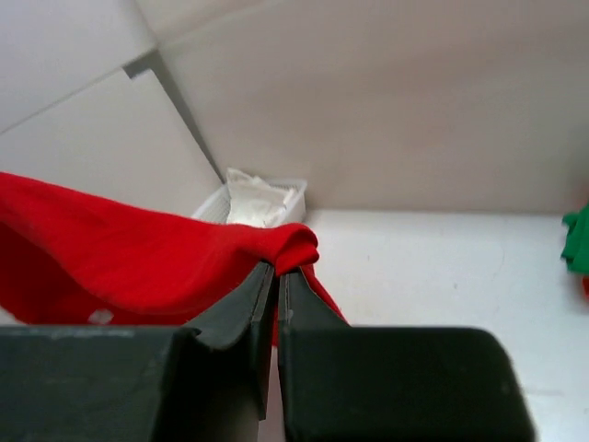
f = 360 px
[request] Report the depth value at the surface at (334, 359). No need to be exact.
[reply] 32 millimeters
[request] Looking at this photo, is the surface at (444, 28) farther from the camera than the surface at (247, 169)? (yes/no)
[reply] No
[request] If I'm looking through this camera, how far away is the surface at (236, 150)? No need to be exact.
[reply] 1041 millimeters
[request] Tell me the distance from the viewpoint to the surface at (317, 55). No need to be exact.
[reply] 736 millimeters
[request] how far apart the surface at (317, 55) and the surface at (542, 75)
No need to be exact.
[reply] 403 millimeters
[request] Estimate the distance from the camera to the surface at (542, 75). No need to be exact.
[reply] 583 millimeters
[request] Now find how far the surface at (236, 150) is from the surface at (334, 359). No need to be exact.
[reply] 1049 millimeters
